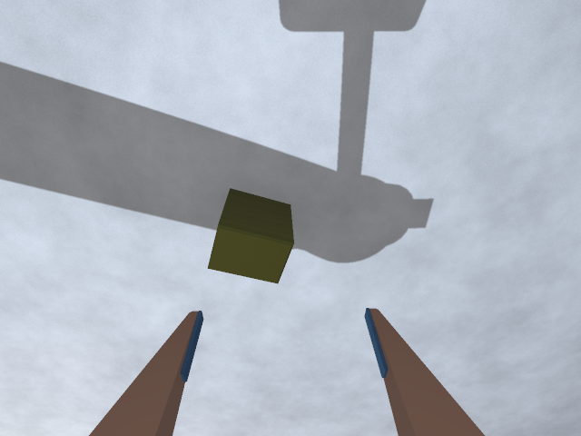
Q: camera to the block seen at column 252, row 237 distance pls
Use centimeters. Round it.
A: About 18 centimeters.
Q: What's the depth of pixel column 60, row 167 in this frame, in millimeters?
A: It's roughly 213 millimeters from the lens.
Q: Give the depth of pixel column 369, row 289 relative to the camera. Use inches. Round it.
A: 11 inches or so.
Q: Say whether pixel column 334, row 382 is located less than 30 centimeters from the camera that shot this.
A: Nope
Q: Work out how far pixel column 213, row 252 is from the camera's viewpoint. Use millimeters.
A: It's roughly 187 millimeters from the lens.
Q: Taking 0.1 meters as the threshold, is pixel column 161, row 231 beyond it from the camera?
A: Yep
